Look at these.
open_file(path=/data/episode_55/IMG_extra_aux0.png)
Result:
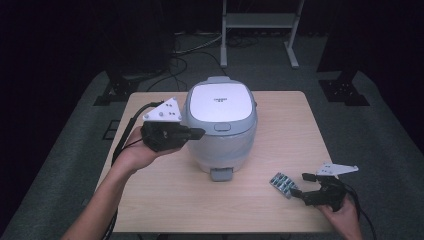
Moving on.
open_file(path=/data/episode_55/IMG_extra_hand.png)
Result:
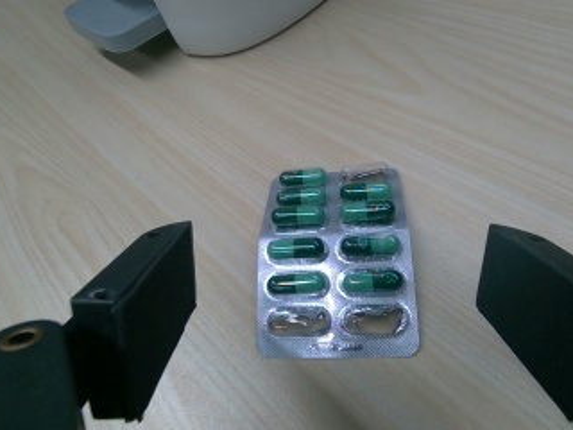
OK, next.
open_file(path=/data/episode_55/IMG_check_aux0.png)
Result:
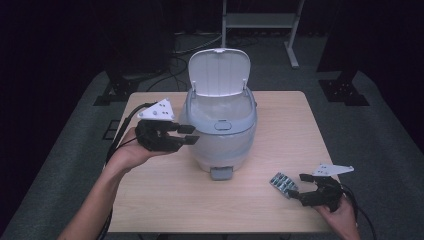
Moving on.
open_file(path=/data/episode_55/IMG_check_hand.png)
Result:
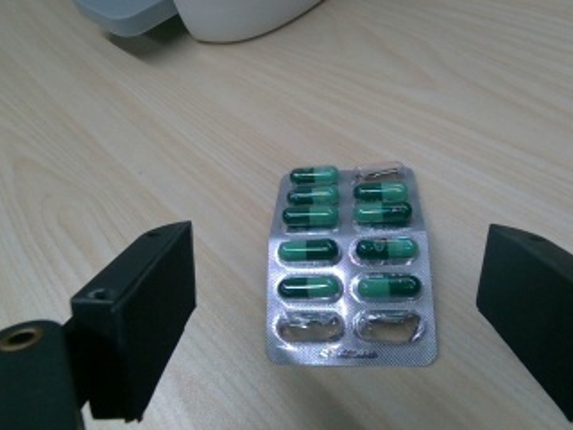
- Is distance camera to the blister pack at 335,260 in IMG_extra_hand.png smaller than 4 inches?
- No
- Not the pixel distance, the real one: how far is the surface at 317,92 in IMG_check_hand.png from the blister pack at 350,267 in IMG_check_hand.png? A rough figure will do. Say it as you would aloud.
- Four inches
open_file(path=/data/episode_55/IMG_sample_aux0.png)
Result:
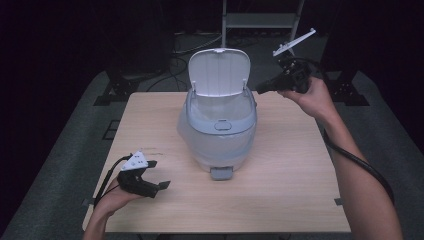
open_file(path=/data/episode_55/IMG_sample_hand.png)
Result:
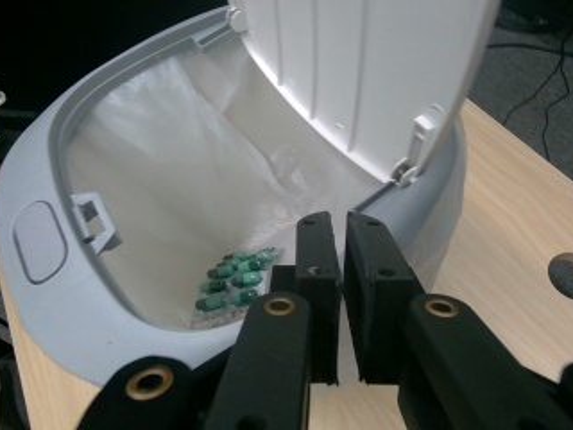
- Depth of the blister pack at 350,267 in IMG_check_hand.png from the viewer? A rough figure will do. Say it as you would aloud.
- Five inches
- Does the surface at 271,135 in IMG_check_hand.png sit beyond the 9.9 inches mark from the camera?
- No
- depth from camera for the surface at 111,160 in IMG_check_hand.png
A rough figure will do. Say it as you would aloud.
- Eight inches
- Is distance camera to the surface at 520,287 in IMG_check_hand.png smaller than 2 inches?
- No
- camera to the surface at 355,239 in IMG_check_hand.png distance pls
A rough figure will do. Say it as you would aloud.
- Six inches
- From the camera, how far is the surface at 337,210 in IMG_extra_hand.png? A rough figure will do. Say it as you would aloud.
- Six inches
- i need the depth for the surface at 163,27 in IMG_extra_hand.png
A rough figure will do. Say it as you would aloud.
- Nine inches
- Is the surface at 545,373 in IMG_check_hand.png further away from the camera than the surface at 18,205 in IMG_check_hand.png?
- No
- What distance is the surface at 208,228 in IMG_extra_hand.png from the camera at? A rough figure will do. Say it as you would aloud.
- Seven inches
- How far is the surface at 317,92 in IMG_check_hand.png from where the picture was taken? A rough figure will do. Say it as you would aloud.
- Eight inches
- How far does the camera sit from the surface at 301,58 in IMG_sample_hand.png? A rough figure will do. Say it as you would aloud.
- Eight inches
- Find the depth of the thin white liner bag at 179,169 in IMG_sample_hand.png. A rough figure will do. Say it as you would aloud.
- Eleven inches
